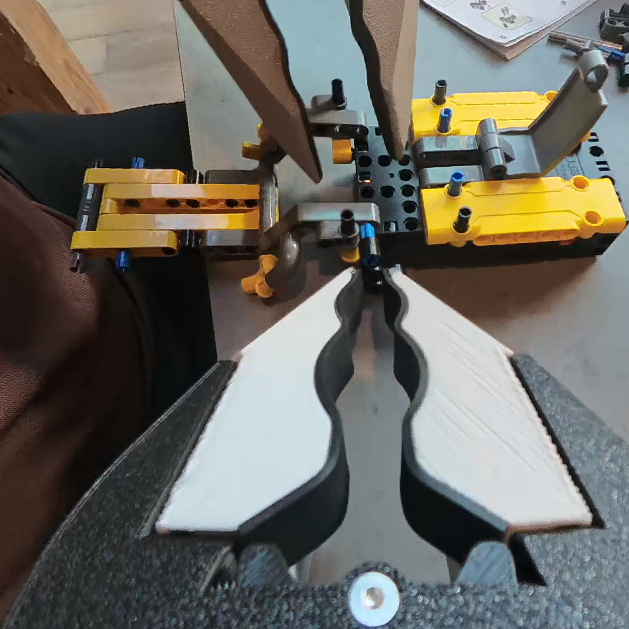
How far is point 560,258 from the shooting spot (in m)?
0.176

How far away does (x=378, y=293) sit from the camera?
0.441ft

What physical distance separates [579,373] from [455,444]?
115 millimetres

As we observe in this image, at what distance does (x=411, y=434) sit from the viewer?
76 millimetres

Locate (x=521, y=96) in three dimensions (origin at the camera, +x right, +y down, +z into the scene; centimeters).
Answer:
(8.8, -9.2, 17.5)

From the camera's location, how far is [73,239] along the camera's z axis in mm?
184

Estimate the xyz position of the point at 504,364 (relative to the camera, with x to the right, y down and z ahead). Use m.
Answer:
(0.042, 0.011, 0.090)

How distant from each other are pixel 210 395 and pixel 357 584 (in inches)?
1.86

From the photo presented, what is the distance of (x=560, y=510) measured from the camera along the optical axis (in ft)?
0.199

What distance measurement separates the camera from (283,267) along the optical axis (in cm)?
16.3

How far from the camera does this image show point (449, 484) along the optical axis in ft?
0.219

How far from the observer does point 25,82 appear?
0.894 metres

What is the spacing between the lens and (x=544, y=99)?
6.83 inches

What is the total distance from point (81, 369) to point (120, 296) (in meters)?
0.064

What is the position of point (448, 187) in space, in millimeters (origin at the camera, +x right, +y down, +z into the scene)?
(51, -47, 158)
